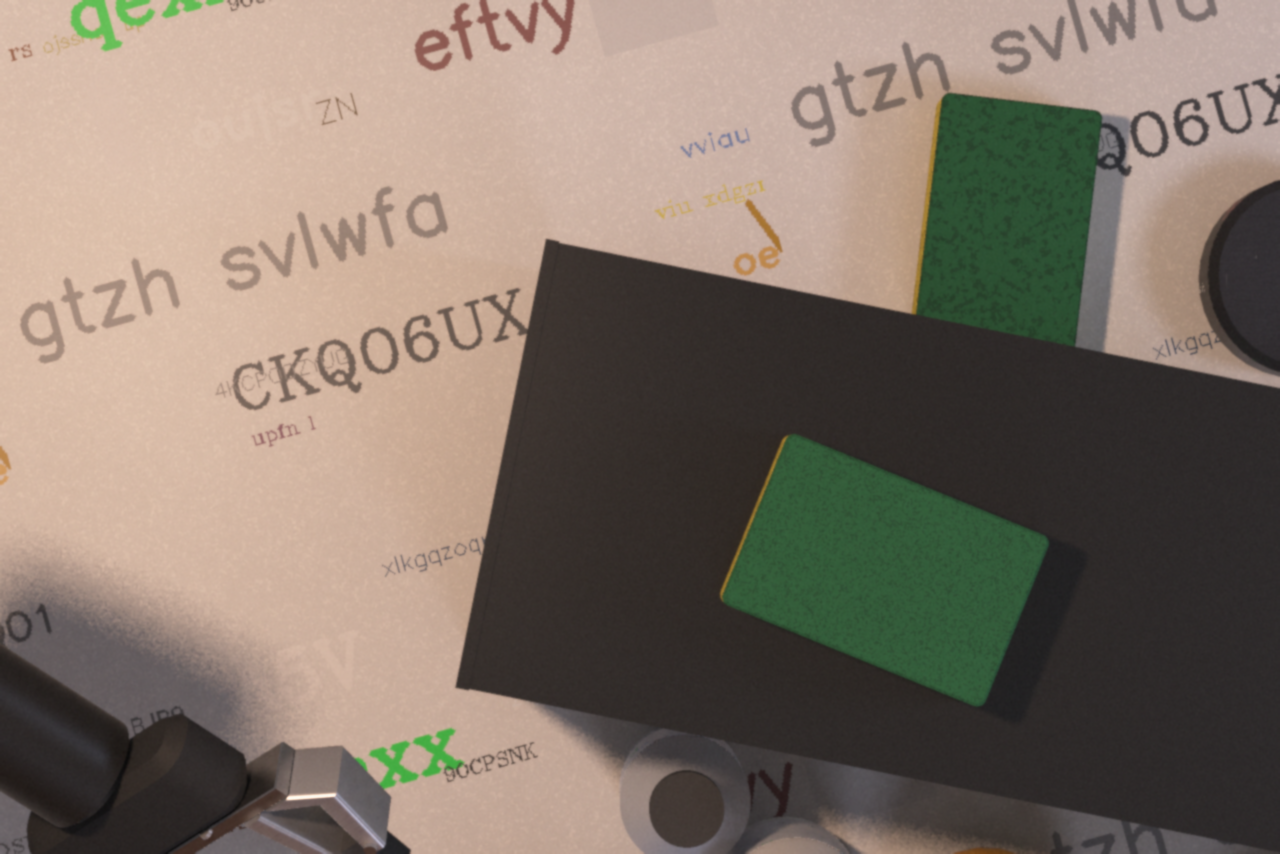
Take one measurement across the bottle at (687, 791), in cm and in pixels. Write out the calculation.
Physical size ≈ 5.2 cm
Edge pixels: (620, 791), (748, 791)
Apparent size = 748 − 620 = 128 px
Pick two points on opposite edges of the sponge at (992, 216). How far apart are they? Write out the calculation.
Physical size ≈ 7.0 cm
Edge pixels: (924, 208), (1088, 228)
Apparent size = √((1088 − 924)² + (228 − 208)²) = 165 px
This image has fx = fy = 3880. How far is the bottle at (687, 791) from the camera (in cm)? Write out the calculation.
Depth = focal length × physical size / apparent size = 3880 × 5.2 / 128 = 157.6 cm
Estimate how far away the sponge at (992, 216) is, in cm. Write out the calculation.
Depth = focal length × physical size / apparent size = 3880 × 7.0 / 165 = 164.6 cm
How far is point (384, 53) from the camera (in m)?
1.668
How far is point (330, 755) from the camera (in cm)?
128.9
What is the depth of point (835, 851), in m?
1.546
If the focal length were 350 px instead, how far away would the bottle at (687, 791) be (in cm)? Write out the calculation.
Depth = focal length × physical size / apparent size = 350 × 5.2 / 128 = 14.2 cm
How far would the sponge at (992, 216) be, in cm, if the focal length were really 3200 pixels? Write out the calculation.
Depth = focal length × physical size / apparent size = 3200 × 7.0 / 165 = 135.8 cm
